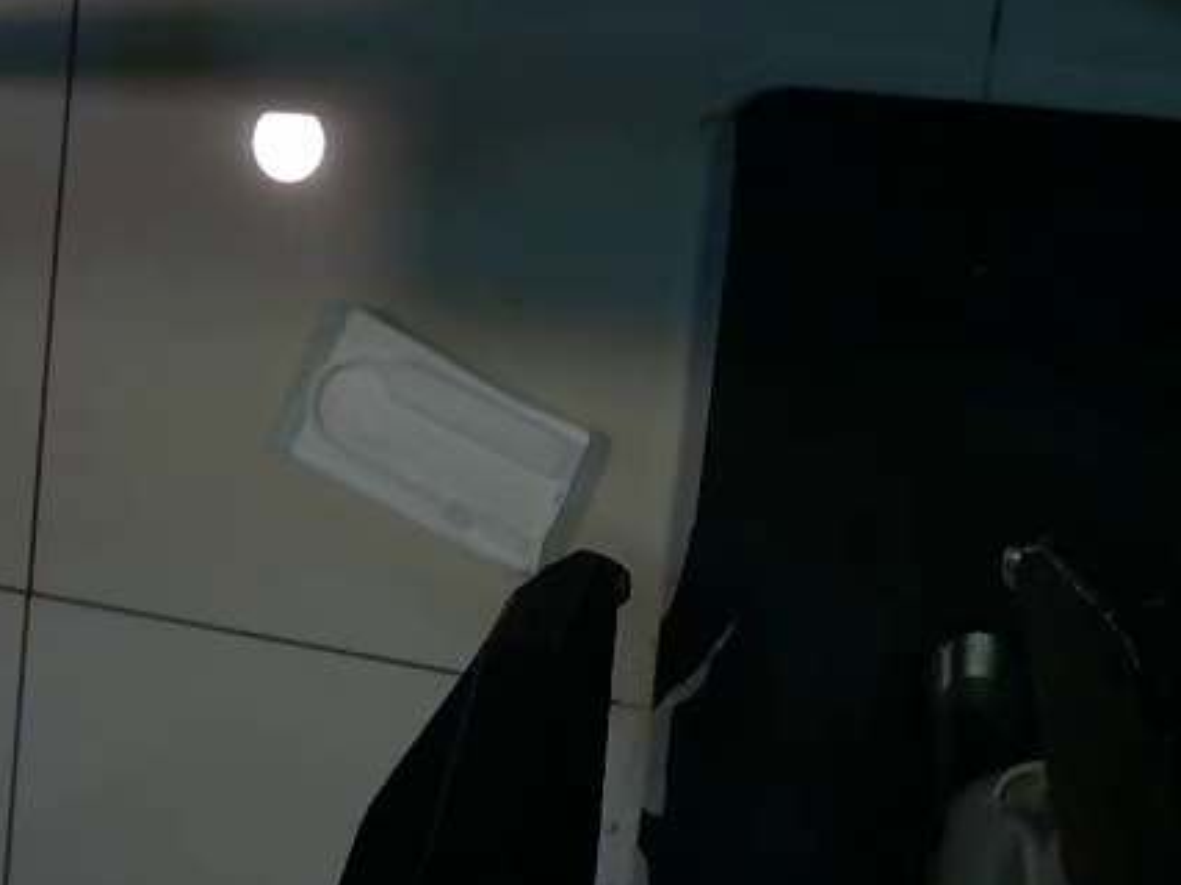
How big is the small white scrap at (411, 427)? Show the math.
Actual size: about 18.8 cm
Endpoints: (302, 372), (563, 505)
Apparent size = sqrt((563 - 302)^2 + (505 - 372)^2) = 293 px
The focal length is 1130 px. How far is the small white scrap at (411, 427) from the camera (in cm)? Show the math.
Distance from the camera = focal length * actual size / apparent size = 1130 * 18.8 / 293 = 72.5 cm
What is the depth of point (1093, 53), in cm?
64.3
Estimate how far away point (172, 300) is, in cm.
72.3
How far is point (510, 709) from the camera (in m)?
0.080
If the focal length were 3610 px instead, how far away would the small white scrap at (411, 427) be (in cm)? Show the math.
Distance from the camera = focal length * actual size / apparent size = 3610 * 18.8 / 293 = 231.6 cm
